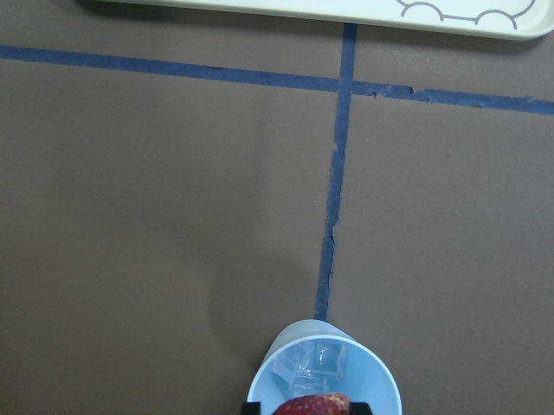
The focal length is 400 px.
range pixel 430,336 to pixel 475,242 (inches): 2.9
pixel 481,374 depth value (inches): 11.2
pixel 363,134 range from camera (inches): 11.5
